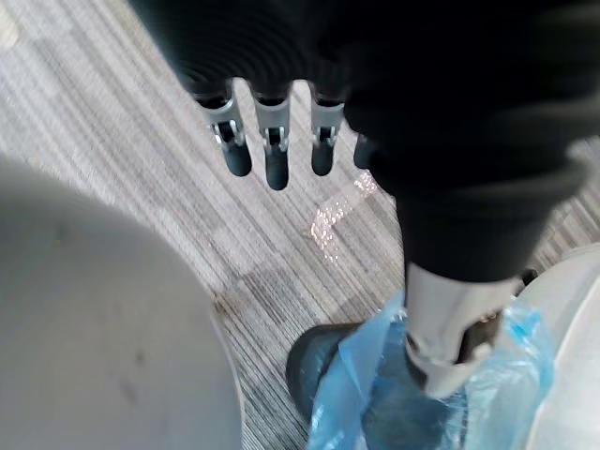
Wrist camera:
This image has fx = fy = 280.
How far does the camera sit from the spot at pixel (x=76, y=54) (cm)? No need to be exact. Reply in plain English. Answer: The spot at pixel (x=76, y=54) has a depth from the camera of 57 cm.
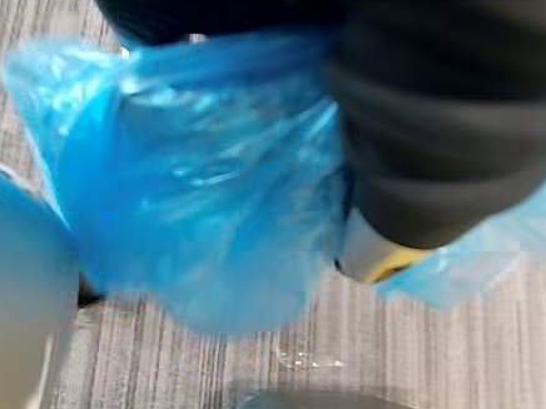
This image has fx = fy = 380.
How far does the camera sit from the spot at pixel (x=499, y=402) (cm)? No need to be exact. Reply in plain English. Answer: The spot at pixel (x=499, y=402) has a depth from the camera of 74 cm.
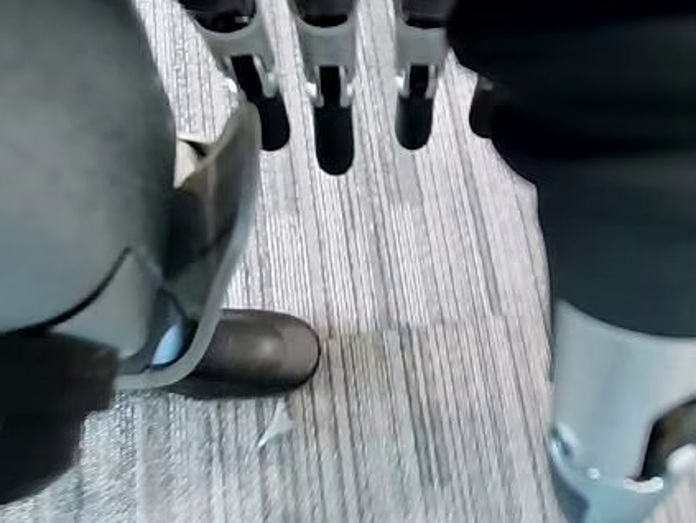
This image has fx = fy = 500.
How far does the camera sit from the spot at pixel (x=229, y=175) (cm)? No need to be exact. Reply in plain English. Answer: The spot at pixel (x=229, y=175) has a depth from the camera of 12 cm.
